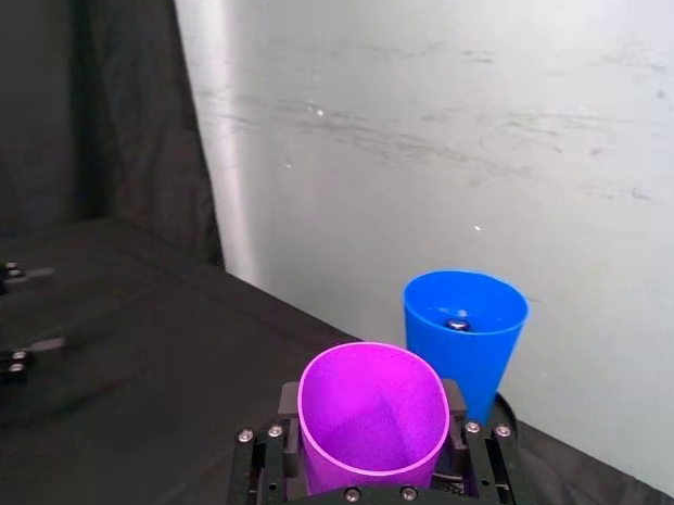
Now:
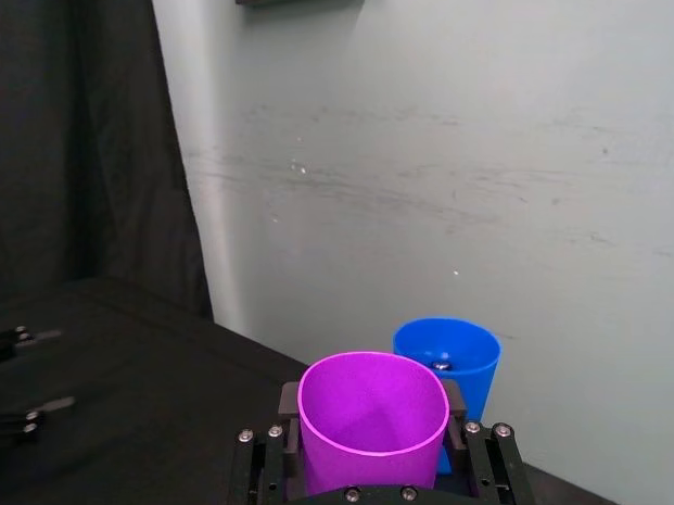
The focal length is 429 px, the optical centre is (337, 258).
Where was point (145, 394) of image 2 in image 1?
[147, 338]
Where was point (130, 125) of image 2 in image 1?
[138, 57]
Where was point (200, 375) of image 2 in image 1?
[203, 321]
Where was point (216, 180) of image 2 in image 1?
[229, 122]
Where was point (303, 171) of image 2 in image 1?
[320, 113]
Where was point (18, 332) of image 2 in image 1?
[9, 269]
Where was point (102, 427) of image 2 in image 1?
[102, 369]
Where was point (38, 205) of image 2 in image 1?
[43, 141]
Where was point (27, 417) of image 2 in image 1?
[14, 356]
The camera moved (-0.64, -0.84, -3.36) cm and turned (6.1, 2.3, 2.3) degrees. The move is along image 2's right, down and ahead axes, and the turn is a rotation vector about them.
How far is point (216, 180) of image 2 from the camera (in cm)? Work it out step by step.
In image 1: (229, 122)
Lens distortion: small
Without the rotation = (229, 122) rotated by (-6.1, -2.3, -2.3) degrees = (209, 174)
Shift in x = 209 - 216 = -7 px, too small to triangulate
Estimated depth ≈ 98.1 cm
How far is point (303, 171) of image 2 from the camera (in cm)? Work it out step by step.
In image 1: (320, 113)
Lens distortion: small
Without the rotation = (320, 113) rotated by (-6.1, -2.3, -2.3) degrees = (299, 163)
Shift in y = 163 - 171 = -8 px, too small to triangulate
Estimated depth ≈ 82.2 cm
